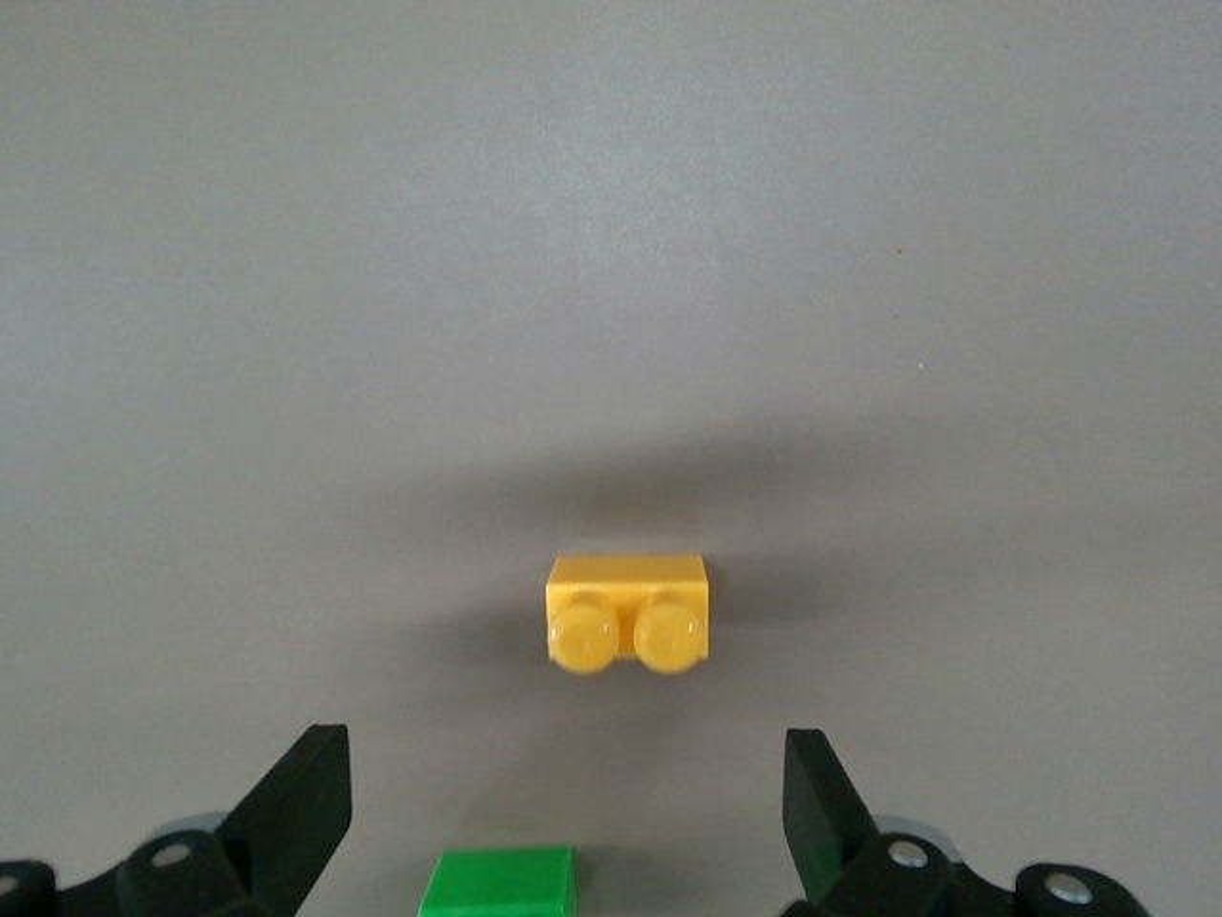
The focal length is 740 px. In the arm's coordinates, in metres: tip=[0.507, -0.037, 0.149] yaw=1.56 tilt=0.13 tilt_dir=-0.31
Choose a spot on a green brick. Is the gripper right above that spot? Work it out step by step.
Green brick: at (478, 883)
Spot straight below the gripper: (606, 535)
Gap right in the image ≈ -0.058 m
Gap up in the image ≈ -0.154 m
Image right, in the arm's axes = (cos(yaw), sin(yaw)) = (cos(1.56), sin(1.56)) = (0.011, 1.000)
Image up, in the arm's axes = (-sin(yaw), cos(yaw)) = (-1.000, 0.011)
Move = gap right × image right + gap up × image up = -0.058 × (0.011, 1.000) + (-0.154) × (-1.000, 0.011) = (0.153, -0.060) m
Target = tip + move = (0.507, -0.037) + (0.153, -0.060) = (0.660, -0.097) m
Distance to move = √(0.153² + (-0.060)²) = 0.164 m
Lined up (within 0.02 m)? 0.164 ≥ 0.02, so no
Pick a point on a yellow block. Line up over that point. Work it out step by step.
Yellow block: at (617, 606)
Spot straight below the gripper: (606, 535)
Gap right in the image ≈ 0.006 m
Gap up in the image ≈ -0.016 m
Image right, in the arm's axes = (cos(yaw), sin(yaw)) = (cos(1.56), sin(1.56)) = (0.011, 1.000)
Image up, in the arm's axes = (-sin(yaw), cos(yaw)) = (-1.000, 0.011)
Move = gap right × image right + gap up × image up = 0.006 × (0.011, 1.000) + (-0.016) × (-1.000, 0.011) = (0.016, 0.006) m
Target = tip + move = (0.507, -0.037) + (0.016, 0.006) = (0.523, -0.031) m
Distance to move = √(0.016² + 0.006²) = 0.017 m
Lined up to begin with (within 0.02 m)? 0.017 < 0.02, so yes
